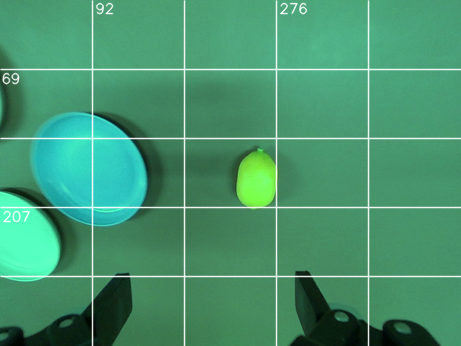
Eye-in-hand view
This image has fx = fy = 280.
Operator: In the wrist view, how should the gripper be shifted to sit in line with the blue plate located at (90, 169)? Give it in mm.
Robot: Move the gripper 232 mm left and 30 mm up.
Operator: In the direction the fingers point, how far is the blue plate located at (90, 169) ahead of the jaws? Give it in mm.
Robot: About 324 mm along the axis.
